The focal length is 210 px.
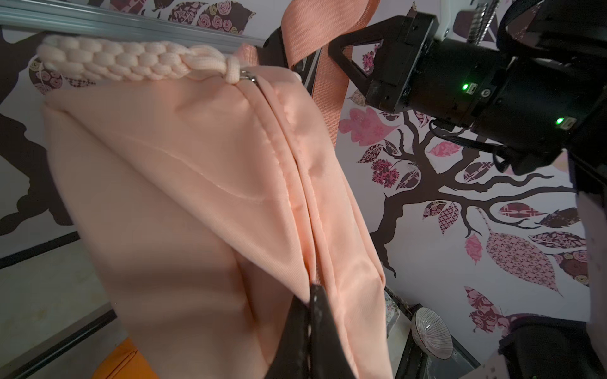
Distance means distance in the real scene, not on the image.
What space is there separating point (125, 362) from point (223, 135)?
14.45 inches

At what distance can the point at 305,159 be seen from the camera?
10.3 cm

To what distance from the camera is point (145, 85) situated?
0.097 metres

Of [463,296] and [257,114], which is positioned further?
[463,296]

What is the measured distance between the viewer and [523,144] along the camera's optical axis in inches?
6.22

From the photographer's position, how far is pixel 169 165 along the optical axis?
0.090 metres

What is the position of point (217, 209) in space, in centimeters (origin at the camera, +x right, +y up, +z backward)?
(-3.6, -1.0, -8.7)

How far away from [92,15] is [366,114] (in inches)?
23.55

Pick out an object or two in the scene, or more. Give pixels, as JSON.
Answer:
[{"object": "braided pale cord", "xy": [125, 62]}]

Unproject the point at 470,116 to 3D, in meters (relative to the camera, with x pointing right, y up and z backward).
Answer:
(0.131, 0.049, -0.169)

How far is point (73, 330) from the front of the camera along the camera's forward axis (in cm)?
37.5

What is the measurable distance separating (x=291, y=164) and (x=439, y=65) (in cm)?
15.7

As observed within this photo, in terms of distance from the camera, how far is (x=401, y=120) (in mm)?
591

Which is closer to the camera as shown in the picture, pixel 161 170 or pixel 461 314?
pixel 161 170

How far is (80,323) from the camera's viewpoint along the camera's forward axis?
1.259 ft

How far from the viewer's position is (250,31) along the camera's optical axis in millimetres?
515

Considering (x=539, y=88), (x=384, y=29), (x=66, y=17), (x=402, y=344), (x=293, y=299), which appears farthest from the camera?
(x=402, y=344)

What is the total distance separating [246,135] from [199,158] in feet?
0.075
